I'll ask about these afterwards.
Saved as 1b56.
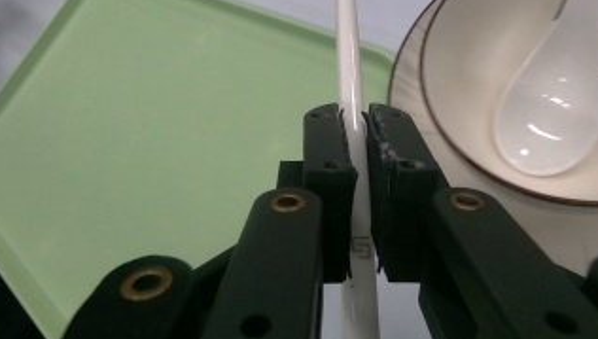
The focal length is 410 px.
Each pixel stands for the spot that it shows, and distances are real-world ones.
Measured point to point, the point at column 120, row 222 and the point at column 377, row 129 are 261 millimeters apart.
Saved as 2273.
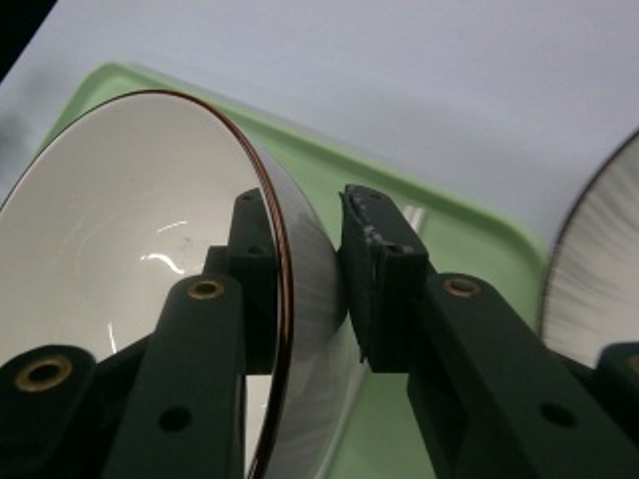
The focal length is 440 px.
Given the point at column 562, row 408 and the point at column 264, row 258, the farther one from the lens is the point at column 264, row 258.
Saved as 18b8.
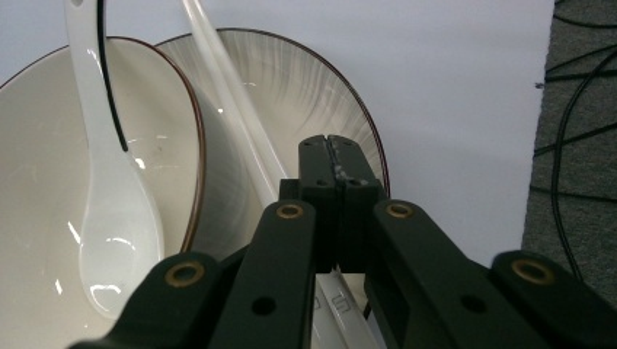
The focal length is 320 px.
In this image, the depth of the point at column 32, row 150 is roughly 125 millimeters.
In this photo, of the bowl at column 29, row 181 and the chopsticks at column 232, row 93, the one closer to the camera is the bowl.
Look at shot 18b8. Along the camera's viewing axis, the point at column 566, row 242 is 684 millimeters out.
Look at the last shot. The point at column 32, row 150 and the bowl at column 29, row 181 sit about 13 millimeters from each other.
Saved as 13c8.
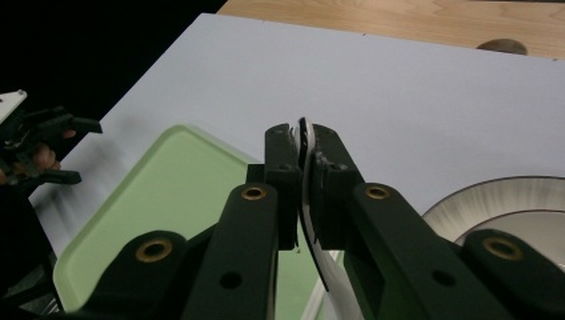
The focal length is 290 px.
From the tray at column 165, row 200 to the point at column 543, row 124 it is 406 millimeters.
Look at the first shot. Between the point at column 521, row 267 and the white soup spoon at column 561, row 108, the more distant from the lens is the white soup spoon at column 561, row 108.
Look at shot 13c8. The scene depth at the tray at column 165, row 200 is 379 millimeters.
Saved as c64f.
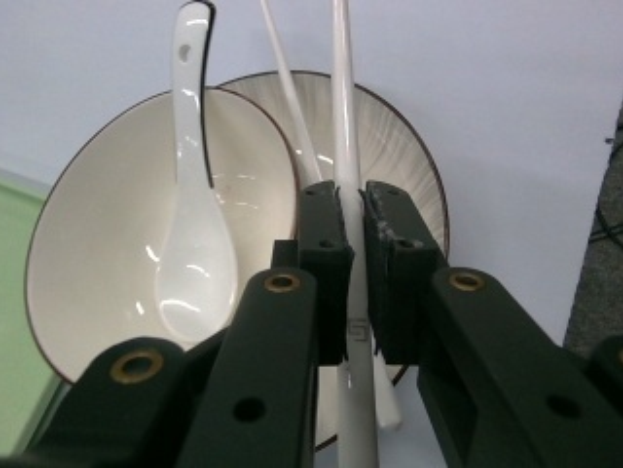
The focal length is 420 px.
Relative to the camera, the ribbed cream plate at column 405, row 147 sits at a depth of 181 millimeters.
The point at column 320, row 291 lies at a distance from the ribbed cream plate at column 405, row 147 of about 116 millimeters.
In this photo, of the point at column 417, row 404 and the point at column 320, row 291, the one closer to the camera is the point at column 320, row 291.
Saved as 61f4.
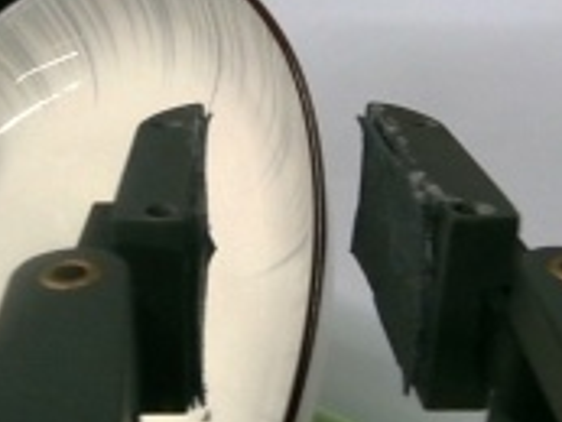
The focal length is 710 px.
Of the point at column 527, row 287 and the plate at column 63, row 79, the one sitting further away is the plate at column 63, row 79.
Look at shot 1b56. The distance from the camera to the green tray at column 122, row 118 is 345 millimeters.
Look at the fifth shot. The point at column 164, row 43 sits 310 millimeters from the camera.
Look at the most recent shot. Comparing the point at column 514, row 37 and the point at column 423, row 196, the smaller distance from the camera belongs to the point at column 423, row 196.
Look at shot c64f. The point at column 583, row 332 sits 734 millimeters from the camera.
